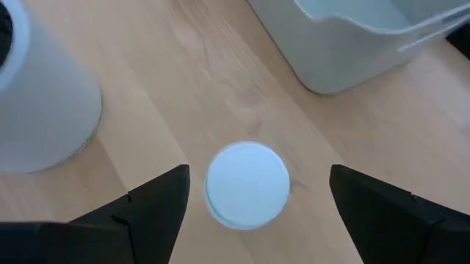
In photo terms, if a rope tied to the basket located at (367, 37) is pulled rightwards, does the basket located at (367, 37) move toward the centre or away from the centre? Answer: away from the centre
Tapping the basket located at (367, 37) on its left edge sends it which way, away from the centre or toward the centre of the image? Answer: away from the centre
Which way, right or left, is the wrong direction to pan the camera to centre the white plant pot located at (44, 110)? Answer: right
